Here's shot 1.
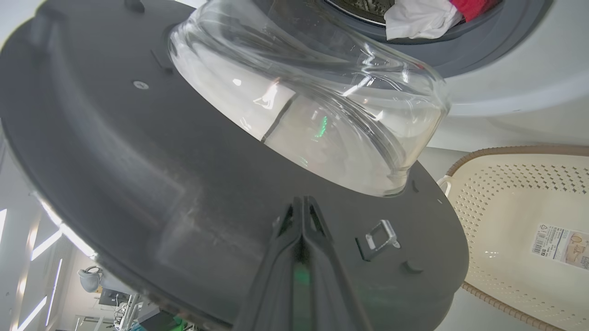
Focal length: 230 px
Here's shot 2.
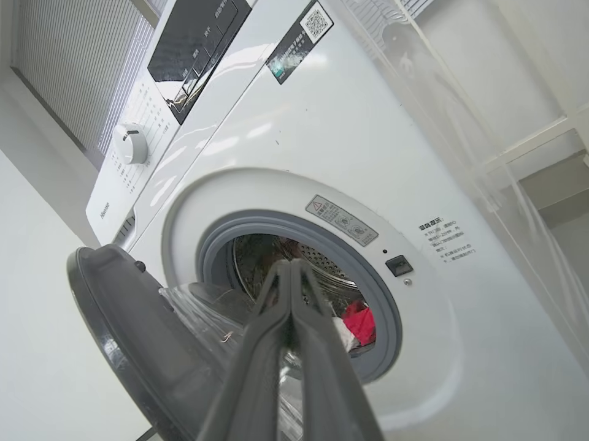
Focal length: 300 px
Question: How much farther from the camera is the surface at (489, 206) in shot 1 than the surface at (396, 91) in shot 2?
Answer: 5.2 in

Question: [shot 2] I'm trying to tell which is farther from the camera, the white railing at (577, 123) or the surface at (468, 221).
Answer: The white railing at (577, 123)

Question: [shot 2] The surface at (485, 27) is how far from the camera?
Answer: 40.3 in

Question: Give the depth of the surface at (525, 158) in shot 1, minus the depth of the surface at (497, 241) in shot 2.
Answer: 3.2 in

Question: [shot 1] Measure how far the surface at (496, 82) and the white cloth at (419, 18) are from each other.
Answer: 5.7 in

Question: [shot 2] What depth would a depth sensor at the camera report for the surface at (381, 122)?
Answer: 10.3 in

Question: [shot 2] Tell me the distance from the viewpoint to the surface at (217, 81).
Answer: 12.2 in

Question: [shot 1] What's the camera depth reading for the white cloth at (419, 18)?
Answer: 12.8 in

